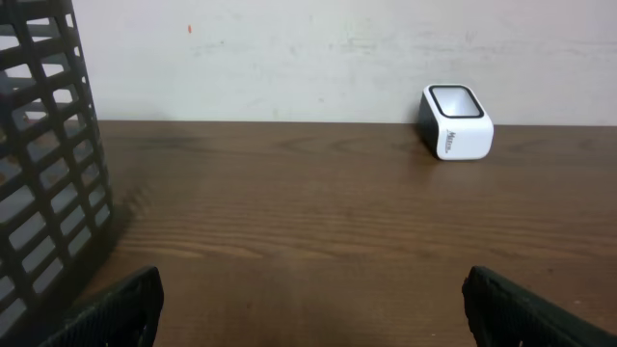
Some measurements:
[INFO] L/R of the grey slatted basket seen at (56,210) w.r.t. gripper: left
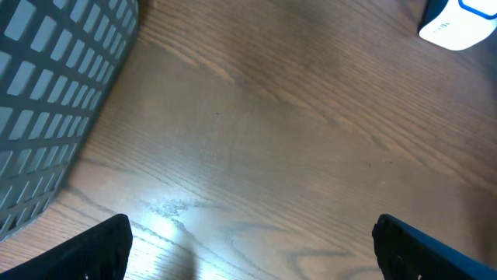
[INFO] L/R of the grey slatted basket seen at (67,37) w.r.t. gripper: left
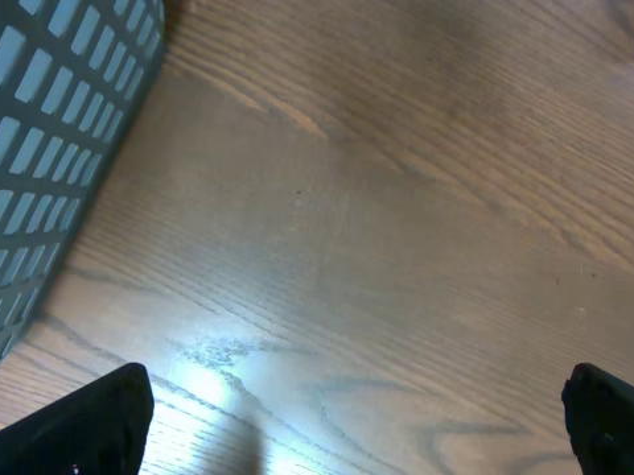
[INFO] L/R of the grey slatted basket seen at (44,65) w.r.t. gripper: left
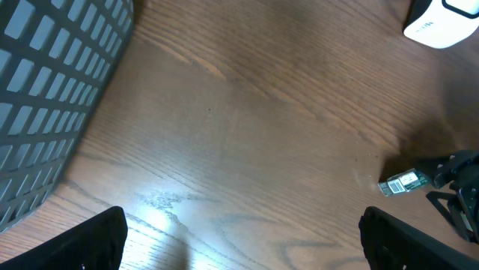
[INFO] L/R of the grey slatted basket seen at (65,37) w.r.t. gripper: left
